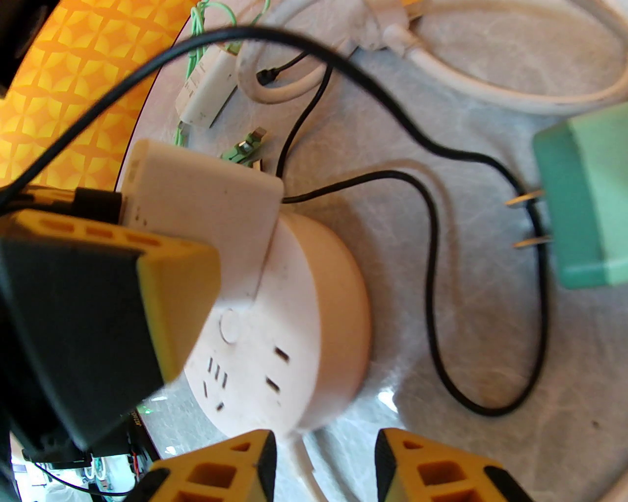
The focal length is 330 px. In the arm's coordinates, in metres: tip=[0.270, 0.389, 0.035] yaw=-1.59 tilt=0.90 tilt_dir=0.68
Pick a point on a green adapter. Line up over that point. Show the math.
Green adapter: at (581, 154)
Where the gripper would land: (373, 408)
Offset right in the image ≈ 0.078 m
Offset up in the image ≈ 0.069 m
Image right, in the arm's axes = (cos(yaw), sin(yaw)) = (cos(-1.59), sin(-1.59)) = (-0.019, -1.000)
Image up, in the arm's axes = (-sin(yaw), cos(yaw)) = (1.000, -0.019)
Move = offset right × image right + offset up × image up = 0.078 × (-0.019, -1.000) + 0.069 × (1.000, -0.019) = (0.068, -0.079) m
Goal = tip + move = (0.270, 0.389) + (0.068, -0.079) = (0.338, 0.310) m
Distance to move = √(0.068² + (-0.079)²) = 0.104 m
Already lined up (within 0.02 m)? 0.104 ≥ 0.02, so no
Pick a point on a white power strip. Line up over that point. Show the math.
White power strip: at (210, 86)
Where the gripper would land: (373, 408)
Offset right in the image ≈ -0.101 m
Offset up in the image ≈ 0.186 m
Image right, in the arm's axes = (cos(yaw), sin(yaw)) = (cos(-1.59), sin(-1.59)) = (-0.019, -1.000)
Image up, in the arm's axes = (-sin(yaw), cos(yaw)) = (1.000, -0.019)
Move = offset right × image right + offset up × image up = -0.101 × (-0.019, -1.000) + 0.186 × (1.000, -0.019) = (0.188, 0.097) m
Goal = tip + move = (0.270, 0.389) + (0.188, 0.097) = (0.458, 0.486) m
Distance to move = √(0.188² + 0.097²) = 0.212 m
Already lined up (within 0.02 m)? 0.212 ≥ 0.02, so no
